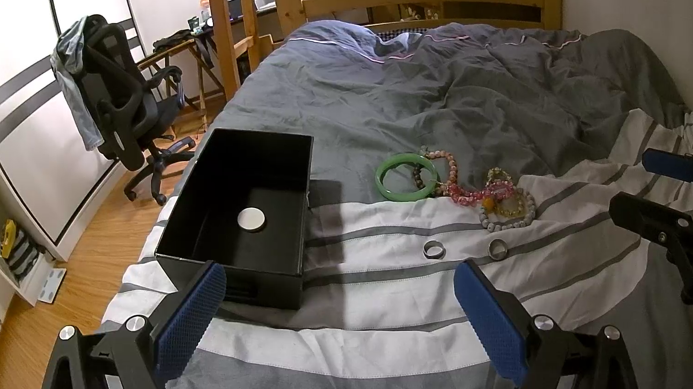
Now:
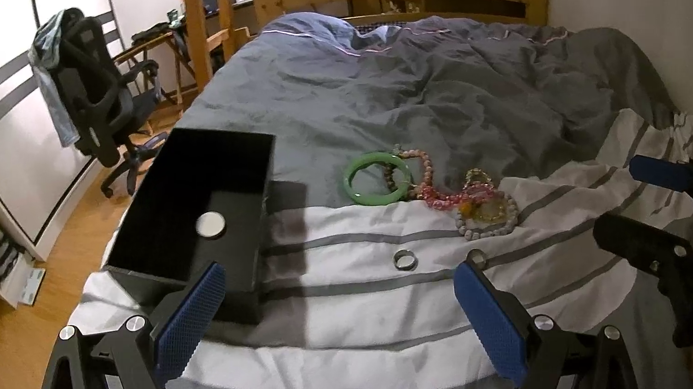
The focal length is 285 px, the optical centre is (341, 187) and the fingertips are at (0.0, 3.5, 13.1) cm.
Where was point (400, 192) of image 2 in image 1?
[428, 189]
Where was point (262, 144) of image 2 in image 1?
[301, 145]
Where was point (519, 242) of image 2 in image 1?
[536, 233]
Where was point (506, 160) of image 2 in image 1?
[524, 160]
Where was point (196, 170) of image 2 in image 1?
[236, 169]
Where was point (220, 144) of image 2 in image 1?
[259, 144]
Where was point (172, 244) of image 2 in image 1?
[215, 236]
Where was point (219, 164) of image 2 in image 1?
[259, 163]
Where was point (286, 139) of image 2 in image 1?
[320, 141]
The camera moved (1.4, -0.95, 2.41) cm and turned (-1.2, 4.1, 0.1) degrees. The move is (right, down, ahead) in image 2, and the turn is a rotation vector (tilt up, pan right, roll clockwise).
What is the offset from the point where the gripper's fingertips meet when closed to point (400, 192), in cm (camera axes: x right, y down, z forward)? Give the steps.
In image 1: (428, 189)
Lens distortion: small
With the camera's turn undone = (428, 189) rotated by (1.2, -4.1, -0.1) degrees = (406, 183)
Disparity in y = 183 − 192 = -9 px, too small to triangulate
Depth ≈ 29.4 cm
Right of the camera = (x − centre x) × depth / focal length = (400 − 341) × 29.4 / 285 = 6.1 cm
Down from the camera = (y − centre y) × depth / focal length = (192 − 187) × 29.4 / 285 = 0.5 cm
Offset = (right, down, depth) − fingertips = (6.1, 0.5, 29.4) − (0.0, 3.5, 13.1) = (6.1, -3.0, 16.3) cm
Between the fingers? no
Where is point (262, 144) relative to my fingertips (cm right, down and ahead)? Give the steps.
In image 1: (301, 145)
Lens distortion: too large to triangulate
Depth ≈ 28.7 cm
Right of the camera ≈ -8.2 cm
Down from the camera ≈ -4.4 cm
Offset = (right, down, depth) − fingertips = (-8.2, -4.4, 28.7) − (0.0, 3.5, 13.1) = (-8.2, -7.9, 15.6) cm
Between the fingers? no
